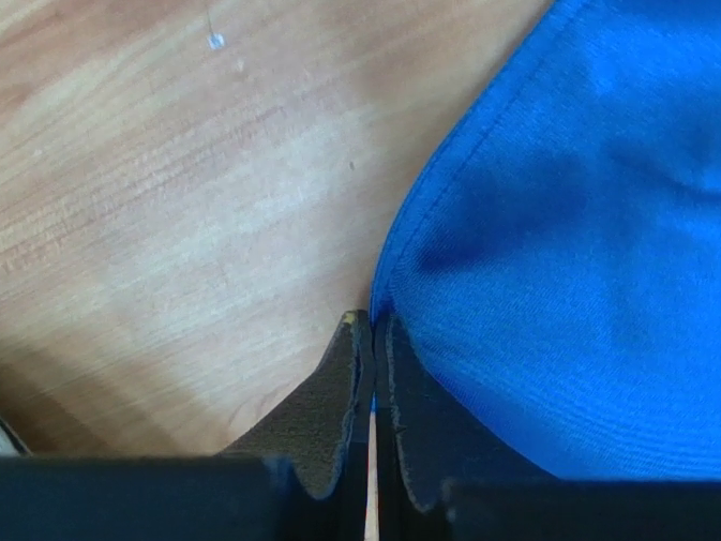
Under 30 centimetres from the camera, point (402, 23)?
Yes.
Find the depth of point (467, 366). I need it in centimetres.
15.2 centimetres.
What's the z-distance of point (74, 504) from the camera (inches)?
1.3 inches.
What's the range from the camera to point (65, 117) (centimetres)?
14.5 centimetres.
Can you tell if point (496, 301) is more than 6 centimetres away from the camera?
Yes.
